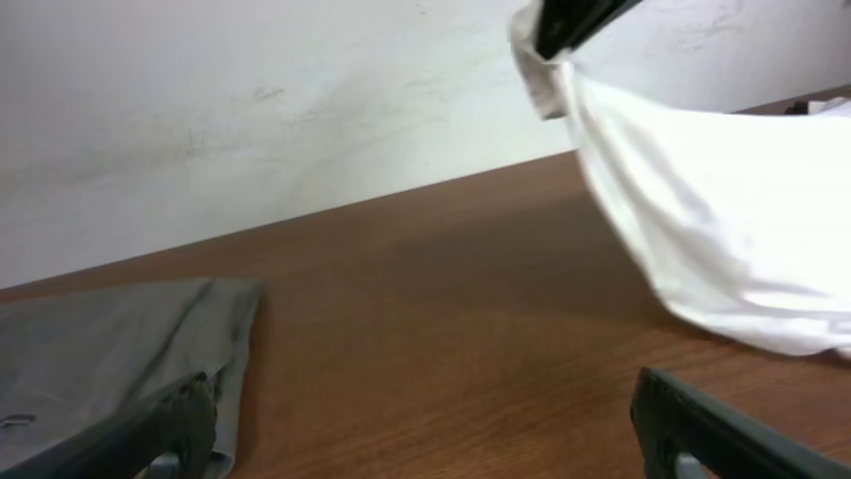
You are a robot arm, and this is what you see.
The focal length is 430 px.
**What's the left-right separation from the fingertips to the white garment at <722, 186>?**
18.8cm to the right

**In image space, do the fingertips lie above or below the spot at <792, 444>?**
above

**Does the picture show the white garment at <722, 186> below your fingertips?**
no

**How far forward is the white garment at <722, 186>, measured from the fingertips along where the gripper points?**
18.3cm

